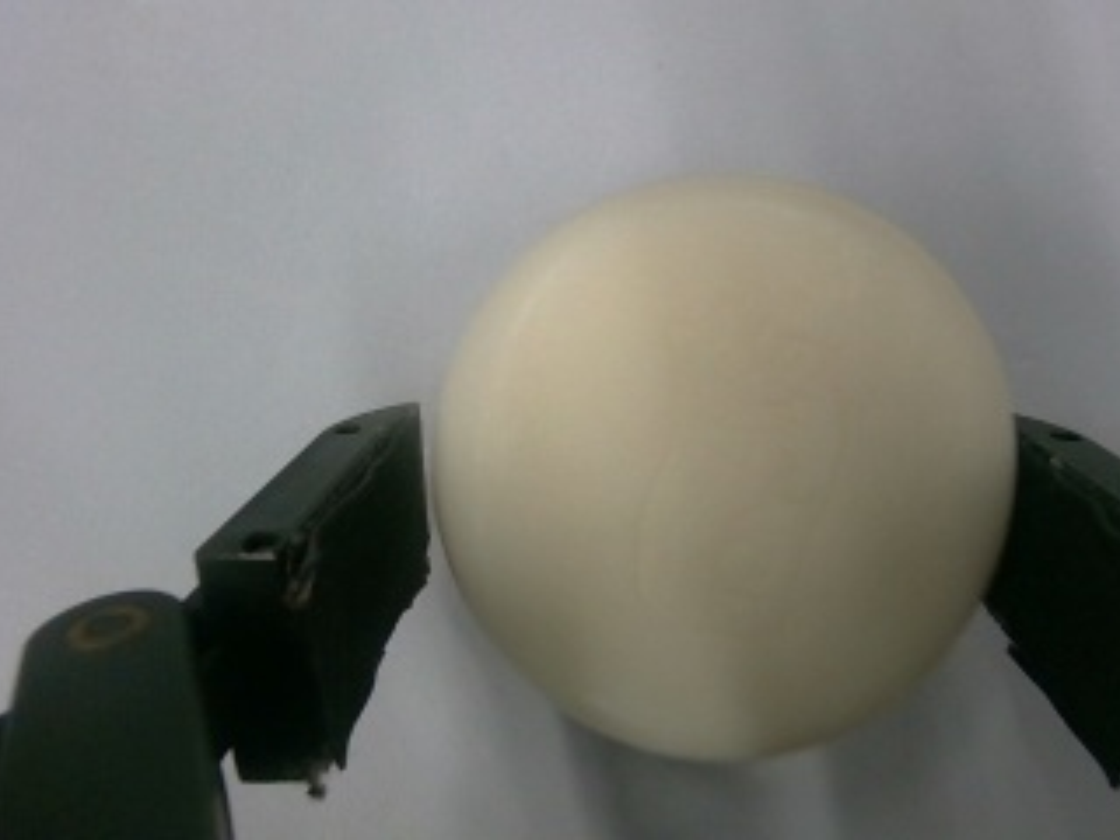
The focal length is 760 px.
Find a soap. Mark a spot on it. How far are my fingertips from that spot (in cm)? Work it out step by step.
Where the fingertips would meet: at (675, 463), depth ≈ 11.2 cm
Soap: at (722, 460), depth ≈ 6.8 cm
Ahead = object depth − fingertip depth = 6.8 − 11.2 = -4.4 cm
Right of the fingertips ≈ 0.1 cm
Down from the fingertips ≈ -0.3 cm
Total distance = √(ahead² + right² + down²) = √((-4.4)² + 0.1² + (-0.3)²) = 4.4 cm
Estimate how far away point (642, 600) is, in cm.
7.3
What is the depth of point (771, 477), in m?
0.068
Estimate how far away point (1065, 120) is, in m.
0.116
